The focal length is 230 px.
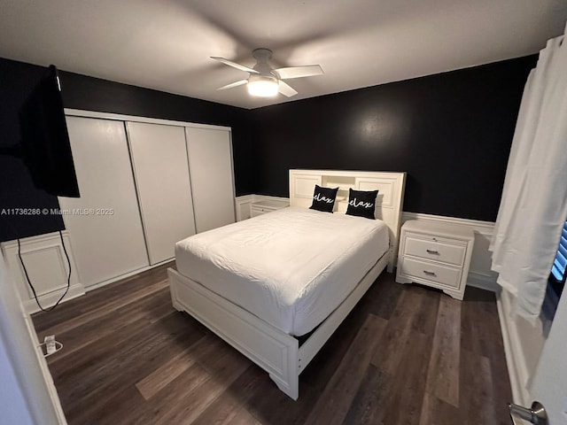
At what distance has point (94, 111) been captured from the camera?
99.0 inches

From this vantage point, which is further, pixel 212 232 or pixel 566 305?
pixel 212 232

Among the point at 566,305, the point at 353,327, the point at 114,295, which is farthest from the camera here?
the point at 114,295

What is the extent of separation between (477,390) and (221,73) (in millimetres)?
3416

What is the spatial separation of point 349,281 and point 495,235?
55.4 inches

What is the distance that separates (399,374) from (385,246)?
139 cm

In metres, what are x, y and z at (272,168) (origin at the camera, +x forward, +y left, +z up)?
(4.27, 0.21, 0.82)

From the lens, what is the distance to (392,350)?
1.78 m

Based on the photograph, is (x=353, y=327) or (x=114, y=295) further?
(x=114, y=295)

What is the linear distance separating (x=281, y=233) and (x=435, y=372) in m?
1.58

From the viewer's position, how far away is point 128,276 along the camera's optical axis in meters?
2.93

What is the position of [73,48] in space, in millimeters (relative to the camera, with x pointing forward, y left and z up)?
(1857, 1702, 1335)

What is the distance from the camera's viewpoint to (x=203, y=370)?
1.64 meters

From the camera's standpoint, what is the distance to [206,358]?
1.74 m

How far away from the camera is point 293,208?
11.4 ft

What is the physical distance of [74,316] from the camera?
2.21 meters

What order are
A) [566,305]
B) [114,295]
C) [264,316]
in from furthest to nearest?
[114,295]
[264,316]
[566,305]

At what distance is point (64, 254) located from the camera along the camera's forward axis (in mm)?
2432

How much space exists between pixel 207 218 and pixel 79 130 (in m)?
1.94

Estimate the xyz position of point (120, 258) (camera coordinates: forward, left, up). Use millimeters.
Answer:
(2877, 2056, -574)

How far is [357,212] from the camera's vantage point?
9.71ft

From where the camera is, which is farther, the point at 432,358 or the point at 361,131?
the point at 361,131

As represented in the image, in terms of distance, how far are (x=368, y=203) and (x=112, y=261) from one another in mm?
3259
